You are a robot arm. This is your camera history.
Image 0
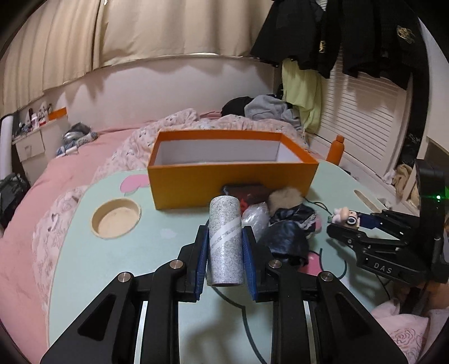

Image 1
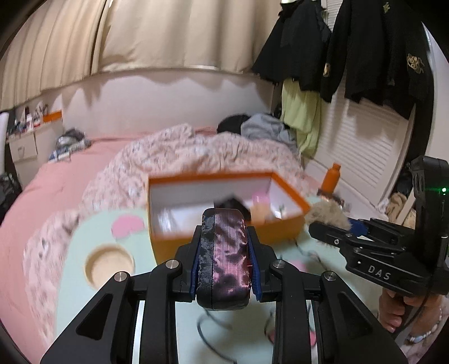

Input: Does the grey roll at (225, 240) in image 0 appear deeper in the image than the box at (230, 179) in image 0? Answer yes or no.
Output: no
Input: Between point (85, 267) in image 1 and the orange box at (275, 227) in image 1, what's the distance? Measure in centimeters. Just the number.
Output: 27.3
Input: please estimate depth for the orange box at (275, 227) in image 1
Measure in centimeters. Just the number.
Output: 22.2
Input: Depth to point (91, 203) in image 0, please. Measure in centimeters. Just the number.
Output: 21.2
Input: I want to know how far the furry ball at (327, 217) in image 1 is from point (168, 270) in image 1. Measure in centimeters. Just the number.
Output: 15.5
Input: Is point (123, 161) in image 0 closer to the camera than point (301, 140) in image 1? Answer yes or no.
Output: yes
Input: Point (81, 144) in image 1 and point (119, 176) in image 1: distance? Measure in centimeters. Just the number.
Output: 72.5
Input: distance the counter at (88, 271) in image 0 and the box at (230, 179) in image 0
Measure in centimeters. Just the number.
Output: 20.3
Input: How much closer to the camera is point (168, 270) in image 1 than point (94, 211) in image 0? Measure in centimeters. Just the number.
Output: 13.0
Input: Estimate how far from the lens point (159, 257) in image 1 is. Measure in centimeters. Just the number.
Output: 18.0
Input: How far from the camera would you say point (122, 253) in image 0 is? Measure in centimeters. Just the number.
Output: 15.7
